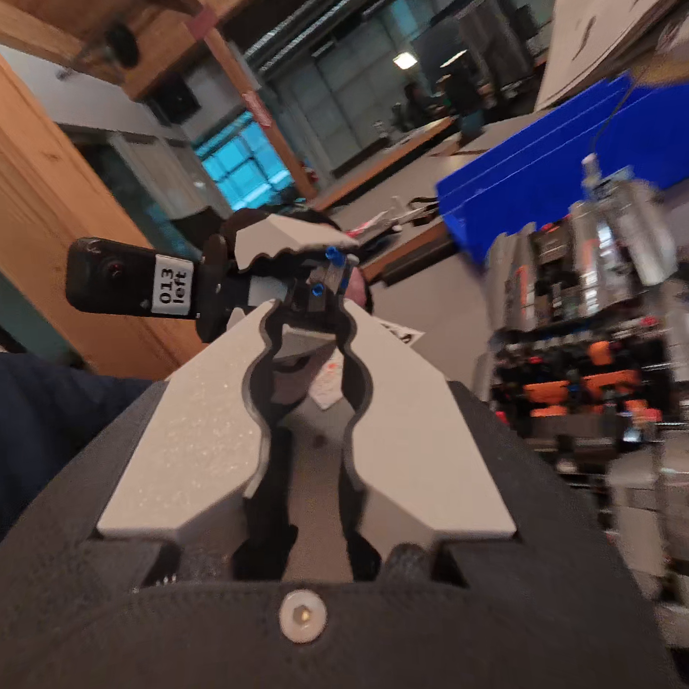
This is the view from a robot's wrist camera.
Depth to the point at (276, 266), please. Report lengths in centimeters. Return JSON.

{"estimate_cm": 22.4}

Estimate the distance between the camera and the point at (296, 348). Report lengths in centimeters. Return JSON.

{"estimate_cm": 18.1}

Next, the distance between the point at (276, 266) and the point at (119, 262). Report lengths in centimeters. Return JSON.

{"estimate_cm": 10.0}

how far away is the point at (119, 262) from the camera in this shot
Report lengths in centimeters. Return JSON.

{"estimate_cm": 23.3}

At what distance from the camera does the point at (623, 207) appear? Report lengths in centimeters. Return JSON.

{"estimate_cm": 28.3}

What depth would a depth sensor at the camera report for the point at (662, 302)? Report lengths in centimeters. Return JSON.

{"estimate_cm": 24.8}

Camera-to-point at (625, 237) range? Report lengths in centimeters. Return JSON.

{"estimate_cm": 26.7}

